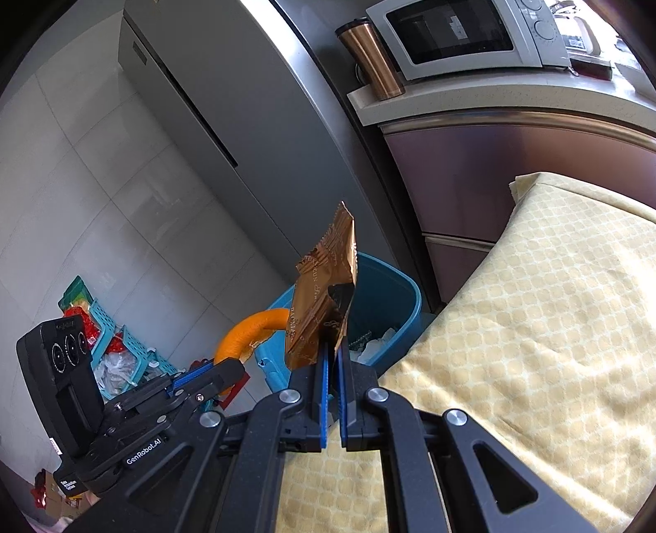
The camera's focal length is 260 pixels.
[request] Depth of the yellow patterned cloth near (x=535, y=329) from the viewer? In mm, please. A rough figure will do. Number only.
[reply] 117
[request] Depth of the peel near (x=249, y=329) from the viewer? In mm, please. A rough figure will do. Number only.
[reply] 170
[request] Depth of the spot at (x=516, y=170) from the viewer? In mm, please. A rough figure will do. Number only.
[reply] 347
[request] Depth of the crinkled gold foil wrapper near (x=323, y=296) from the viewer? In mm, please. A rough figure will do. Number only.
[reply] 114
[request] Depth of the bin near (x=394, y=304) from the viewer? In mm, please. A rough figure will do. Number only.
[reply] 330
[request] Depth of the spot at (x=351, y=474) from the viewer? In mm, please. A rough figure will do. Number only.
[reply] 114
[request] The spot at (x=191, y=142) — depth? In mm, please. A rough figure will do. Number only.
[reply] 875
